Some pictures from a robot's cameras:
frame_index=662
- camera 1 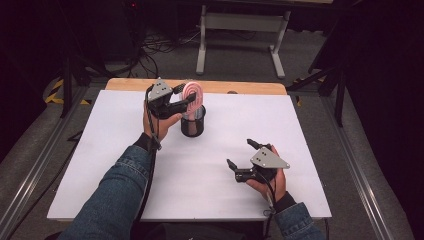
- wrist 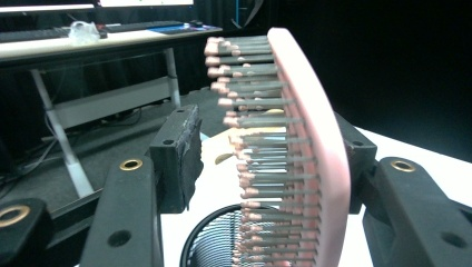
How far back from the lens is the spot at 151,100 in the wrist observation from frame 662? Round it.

1.7 metres.

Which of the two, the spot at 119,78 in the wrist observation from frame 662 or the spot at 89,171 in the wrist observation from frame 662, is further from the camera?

The spot at 119,78 in the wrist observation from frame 662.

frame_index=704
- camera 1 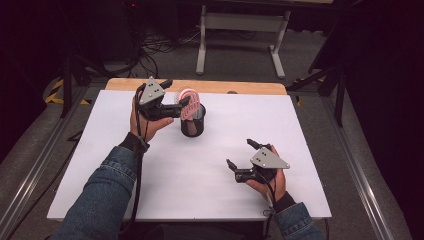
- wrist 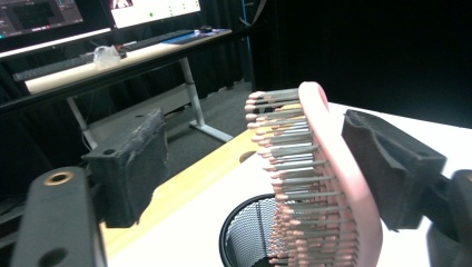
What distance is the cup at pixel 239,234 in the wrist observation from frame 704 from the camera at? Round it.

0.2 metres.

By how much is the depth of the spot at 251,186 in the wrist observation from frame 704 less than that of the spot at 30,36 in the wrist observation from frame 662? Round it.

0.6 metres.

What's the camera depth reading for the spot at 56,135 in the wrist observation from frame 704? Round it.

1.4 metres.

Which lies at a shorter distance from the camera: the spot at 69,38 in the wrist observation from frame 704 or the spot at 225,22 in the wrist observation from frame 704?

The spot at 69,38 in the wrist observation from frame 704.

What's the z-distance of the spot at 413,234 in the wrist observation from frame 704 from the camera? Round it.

0.3 metres.

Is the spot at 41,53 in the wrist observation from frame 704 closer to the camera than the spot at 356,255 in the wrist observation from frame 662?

No.

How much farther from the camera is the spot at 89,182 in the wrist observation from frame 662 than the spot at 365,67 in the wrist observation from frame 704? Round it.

0.4 metres.

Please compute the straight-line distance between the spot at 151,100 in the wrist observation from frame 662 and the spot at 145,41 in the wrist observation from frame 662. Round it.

0.8 metres.

